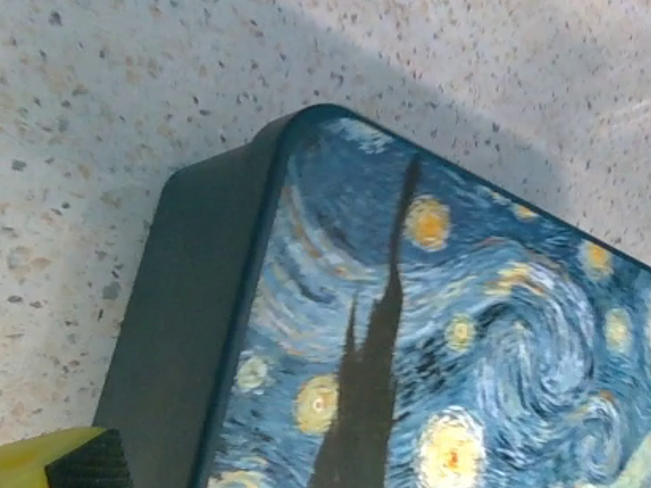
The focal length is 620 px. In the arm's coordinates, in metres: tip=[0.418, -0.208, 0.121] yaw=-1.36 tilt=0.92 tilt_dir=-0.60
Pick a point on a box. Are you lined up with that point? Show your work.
Box: pixel (432, 396)
Going straight down, the gripper lands at: (301, 428)
Error right in the image: about 0.034 m
Error up in the image: about 0.003 m
Image right, in the arm's axes = (cos(yaw), sin(yaw)) = (cos(-1.36), sin(-1.36)) = (0.209, -0.978)
Image up, in the arm's axes = (-sin(yaw), cos(yaw)) = (0.978, 0.209)
Move = error right * image right + error up * image up = 0.034 * (0.209, -0.978) + 0.003 * (0.978, 0.209) = (0.010, -0.033) m
New position = tip + move = (0.418, -0.208) + (0.010, -0.033) = (0.428, -0.241) m
Distance to move = sqrt(0.010^2 + (-0.033)^2) = 0.034 m
Lined up (within 0.02 m)? 0.034 >= 0.02, so no
